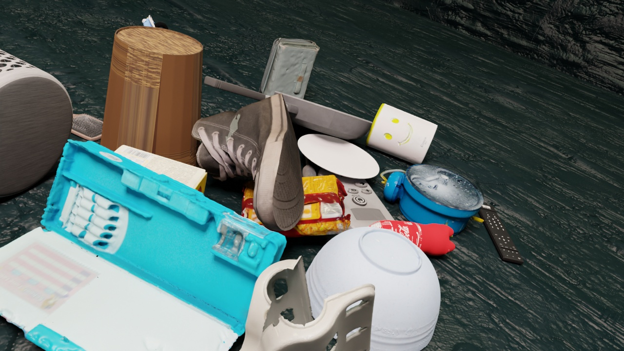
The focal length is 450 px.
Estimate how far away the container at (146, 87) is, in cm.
57.3
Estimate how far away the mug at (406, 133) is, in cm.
81.1
